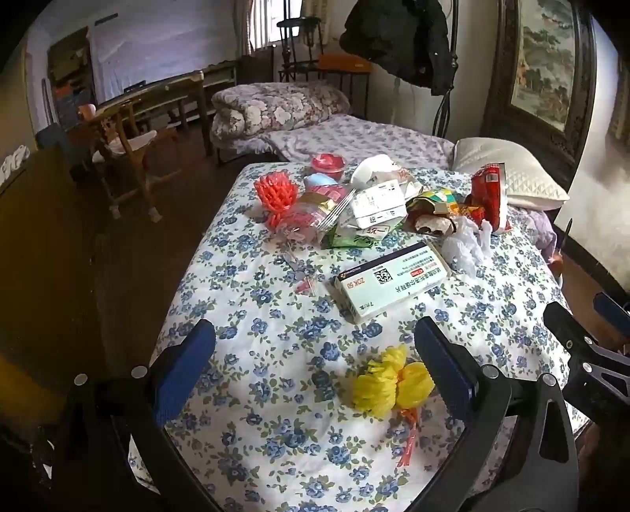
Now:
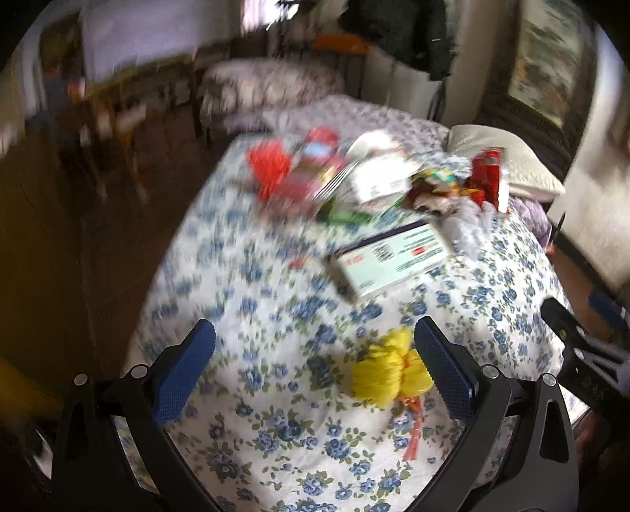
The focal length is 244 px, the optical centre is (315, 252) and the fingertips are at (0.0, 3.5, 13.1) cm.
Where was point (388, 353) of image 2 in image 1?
[384, 368]
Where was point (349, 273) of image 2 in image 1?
[351, 295]
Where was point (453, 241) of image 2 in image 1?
[453, 260]
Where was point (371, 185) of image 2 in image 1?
[372, 212]
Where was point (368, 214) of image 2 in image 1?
[370, 238]
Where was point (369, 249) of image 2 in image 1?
[370, 272]
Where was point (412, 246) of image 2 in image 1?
[411, 268]
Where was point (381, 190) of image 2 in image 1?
[381, 216]
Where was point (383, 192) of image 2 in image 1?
[384, 217]
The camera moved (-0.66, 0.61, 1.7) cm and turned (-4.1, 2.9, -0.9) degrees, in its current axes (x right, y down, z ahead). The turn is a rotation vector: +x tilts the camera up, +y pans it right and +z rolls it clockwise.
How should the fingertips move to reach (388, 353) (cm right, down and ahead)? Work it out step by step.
Match in image 1: (384, 368)
Lens distortion: too large to triangulate
Estimated depth ≈ 13.4 cm
Right of the camera ≈ 4.4 cm
Down from the camera ≈ 6.2 cm
Offset = (right, down, depth) - fingertips = (4.4, 6.2, 13.4) - (0.0, 3.5, 13.1) = (4.4, 2.7, 0.3) cm
Between the fingers? no
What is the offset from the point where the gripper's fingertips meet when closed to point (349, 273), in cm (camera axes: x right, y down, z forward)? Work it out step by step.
Match in image 1: (351, 295)
Lens distortion: small
With the camera's turn undone = (351, 295) rotated by (4.1, -2.9, 0.9) degrees = (338, 277)
Shift in x = 338 - 349 = -11 px
Pixels from centre = 338 - 315 = 23 px
Depth = (focal length × move right - pixels from centre × move ahead) / shift = (244 × (-0.66) - 23 × 1.7) / (-11) = (-161.04 - 39.1) / (-11) = -200.14 / (-11) = 18.2 cm
Right of the camera = (x - centre x) × depth / focal length = (349 - 315) × 18.2 / 244 = 2.5 cm
Down from the camera = (y - centre y) × depth / focal length = (273 - 252) × 18.2 / 244 = 1.6 cm
Offset = (right, down, depth) - fingertips = (2.5, 1.6, 18.2) - (0.0, 3.5, 13.1) = (2.5, -1.9, 5.1) cm
Between the fingers? no
